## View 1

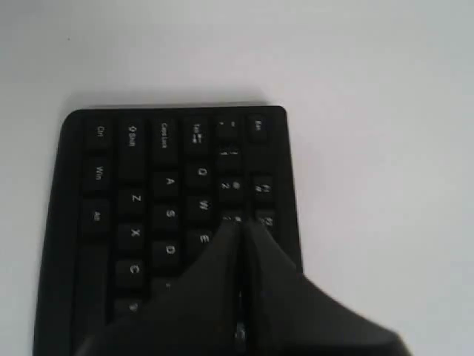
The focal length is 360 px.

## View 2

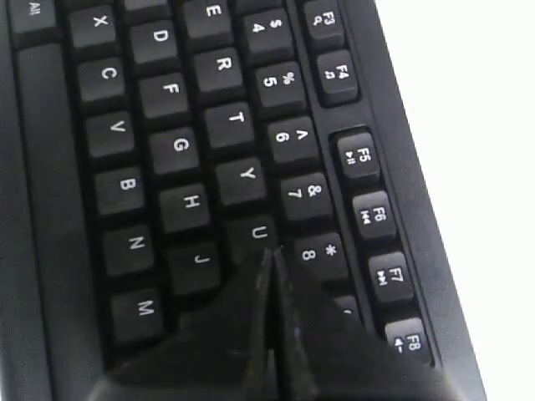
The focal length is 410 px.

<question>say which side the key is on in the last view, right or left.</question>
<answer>Left.</answer>
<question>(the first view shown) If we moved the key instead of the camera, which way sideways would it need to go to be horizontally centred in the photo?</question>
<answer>Right.</answer>
